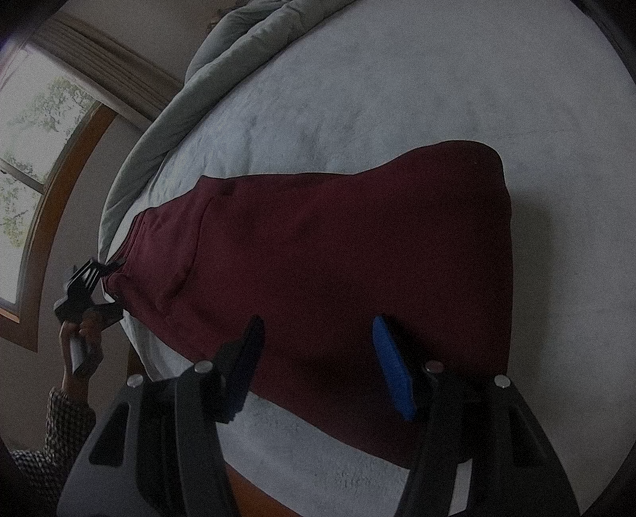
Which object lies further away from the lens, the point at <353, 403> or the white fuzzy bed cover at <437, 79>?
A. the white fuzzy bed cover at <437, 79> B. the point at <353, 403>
A
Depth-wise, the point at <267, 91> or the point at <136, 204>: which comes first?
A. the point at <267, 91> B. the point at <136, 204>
A
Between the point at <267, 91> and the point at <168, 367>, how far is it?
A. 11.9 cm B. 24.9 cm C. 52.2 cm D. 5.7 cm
C
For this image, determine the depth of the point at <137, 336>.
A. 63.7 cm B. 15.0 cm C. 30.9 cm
C
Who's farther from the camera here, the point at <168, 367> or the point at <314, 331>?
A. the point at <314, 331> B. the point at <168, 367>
B
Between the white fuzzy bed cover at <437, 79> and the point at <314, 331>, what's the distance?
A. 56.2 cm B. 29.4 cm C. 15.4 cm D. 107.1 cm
B
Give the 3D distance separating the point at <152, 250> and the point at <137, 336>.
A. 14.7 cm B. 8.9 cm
A
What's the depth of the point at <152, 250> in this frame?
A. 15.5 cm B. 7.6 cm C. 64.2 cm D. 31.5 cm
D
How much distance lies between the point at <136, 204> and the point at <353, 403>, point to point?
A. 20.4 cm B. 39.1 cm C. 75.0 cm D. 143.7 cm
C
